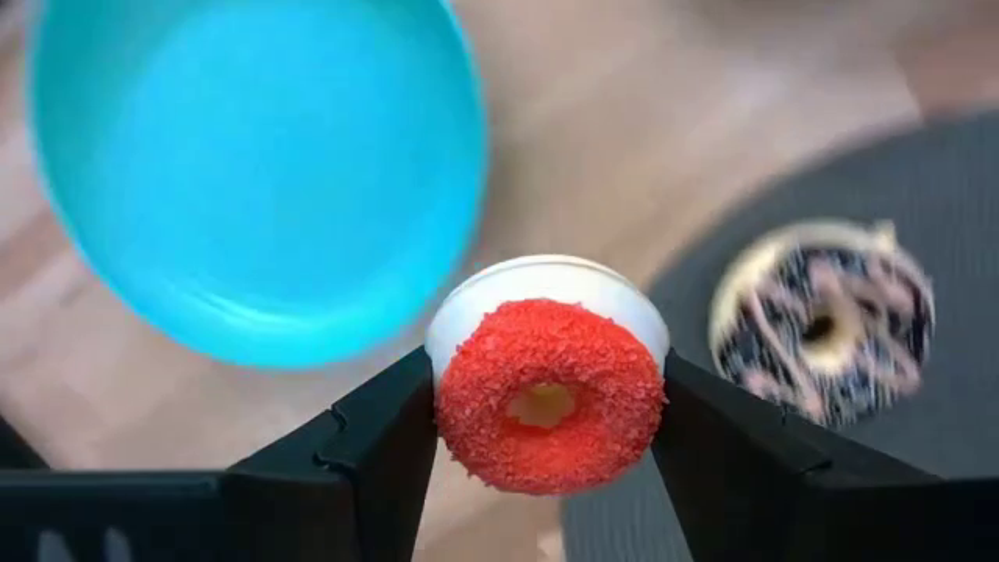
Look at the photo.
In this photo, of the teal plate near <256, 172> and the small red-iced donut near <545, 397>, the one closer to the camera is the small red-iced donut.
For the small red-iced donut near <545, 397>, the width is 37 mm.
